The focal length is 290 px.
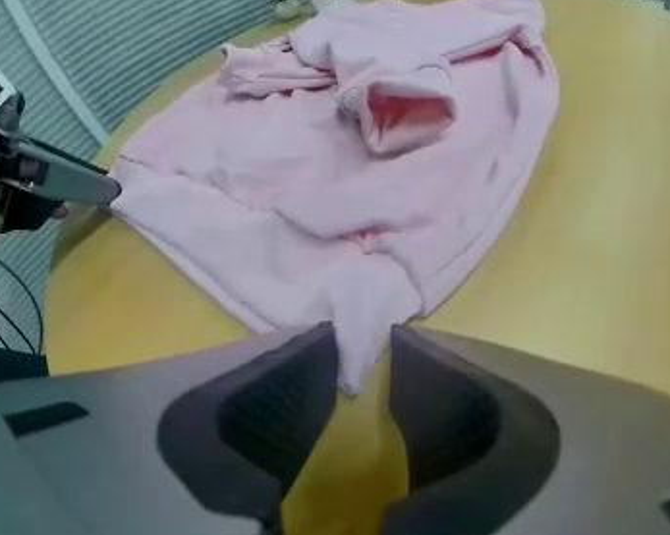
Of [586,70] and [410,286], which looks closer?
[410,286]

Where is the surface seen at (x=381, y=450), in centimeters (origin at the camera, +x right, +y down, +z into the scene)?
(1.6, 7.1, 10.8)

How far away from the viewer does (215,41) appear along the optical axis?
25.77 inches

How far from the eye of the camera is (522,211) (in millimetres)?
135

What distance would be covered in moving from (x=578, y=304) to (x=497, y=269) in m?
0.040

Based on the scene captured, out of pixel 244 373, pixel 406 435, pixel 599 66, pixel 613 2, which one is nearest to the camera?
pixel 244 373

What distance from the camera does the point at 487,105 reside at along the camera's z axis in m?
0.171

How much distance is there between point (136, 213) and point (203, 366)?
18.2 centimetres

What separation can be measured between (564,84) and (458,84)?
0.098 metres

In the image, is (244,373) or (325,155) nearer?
(244,373)

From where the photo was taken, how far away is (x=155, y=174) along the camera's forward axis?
8.68 inches

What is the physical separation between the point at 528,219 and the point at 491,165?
1.39 inches

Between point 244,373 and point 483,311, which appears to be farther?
point 483,311

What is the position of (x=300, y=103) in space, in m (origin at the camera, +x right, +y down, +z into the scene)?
(-0.035, -0.147, 0.237)

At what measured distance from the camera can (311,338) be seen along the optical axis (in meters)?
0.107

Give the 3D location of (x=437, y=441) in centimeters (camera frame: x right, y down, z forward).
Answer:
(3.2, 5.9, 9.2)

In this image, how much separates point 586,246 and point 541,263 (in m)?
0.027

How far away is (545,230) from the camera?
126 mm

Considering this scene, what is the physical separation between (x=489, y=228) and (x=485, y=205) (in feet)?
0.037

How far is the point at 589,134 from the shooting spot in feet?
0.458

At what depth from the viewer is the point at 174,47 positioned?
1.983 ft

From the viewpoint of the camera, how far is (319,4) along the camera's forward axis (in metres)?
0.401

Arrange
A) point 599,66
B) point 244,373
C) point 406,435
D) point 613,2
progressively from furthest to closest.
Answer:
point 613,2, point 599,66, point 406,435, point 244,373
